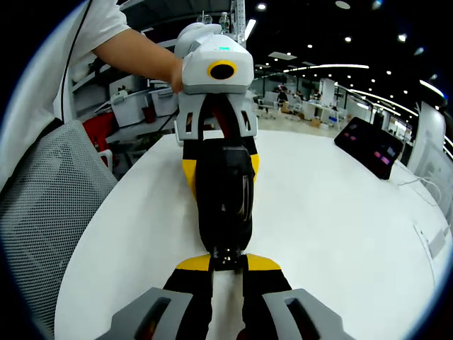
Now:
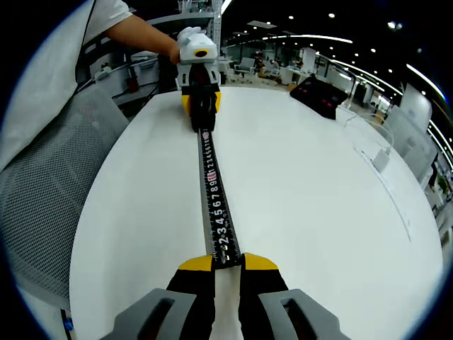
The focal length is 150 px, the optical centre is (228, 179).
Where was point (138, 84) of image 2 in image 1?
[156, 114]
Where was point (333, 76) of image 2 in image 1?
[352, 106]
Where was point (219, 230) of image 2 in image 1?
out of view
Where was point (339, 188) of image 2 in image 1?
out of view
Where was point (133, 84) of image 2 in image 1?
[150, 114]
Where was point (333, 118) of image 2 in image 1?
[387, 177]
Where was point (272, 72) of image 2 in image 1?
[294, 107]
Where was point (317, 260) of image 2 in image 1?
out of view
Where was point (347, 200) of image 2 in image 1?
out of view
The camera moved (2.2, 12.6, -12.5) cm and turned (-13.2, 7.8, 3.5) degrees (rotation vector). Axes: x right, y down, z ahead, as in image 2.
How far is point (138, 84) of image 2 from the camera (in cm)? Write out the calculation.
In image 1: (156, 114)
Lens distortion: too large to triangulate
Depth ≈ 96.0 cm
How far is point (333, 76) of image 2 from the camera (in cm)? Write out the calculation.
In image 1: (352, 106)
Lens distortion: too large to triangulate
Depth ≈ 333.0 cm
